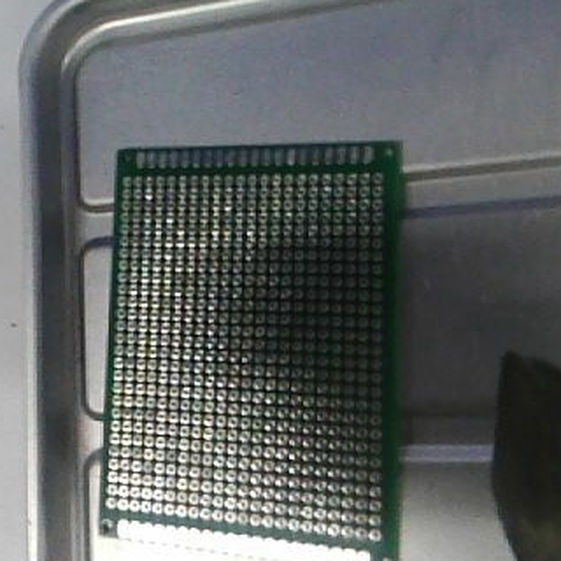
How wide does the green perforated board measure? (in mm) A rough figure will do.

60 millimetres

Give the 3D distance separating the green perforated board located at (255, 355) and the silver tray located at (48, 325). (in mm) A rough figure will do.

46 millimetres

